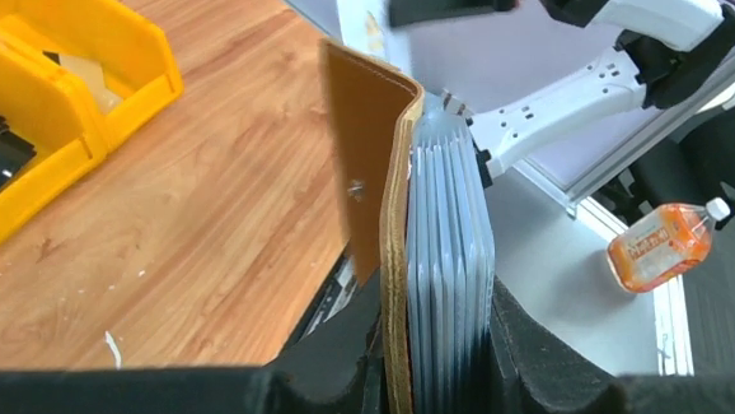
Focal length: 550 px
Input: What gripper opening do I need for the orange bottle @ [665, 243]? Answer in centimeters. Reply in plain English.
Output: The span of the orange bottle @ [665, 243] from edge to edge is 10.3 centimeters.
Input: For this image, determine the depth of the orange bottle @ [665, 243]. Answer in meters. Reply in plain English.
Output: From the viewpoint of this photo, the orange bottle @ [665, 243] is 0.845 meters away.
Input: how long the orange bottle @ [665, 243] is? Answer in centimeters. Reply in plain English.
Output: In the real world, the longest dimension of the orange bottle @ [665, 243] is about 19.9 centimeters.
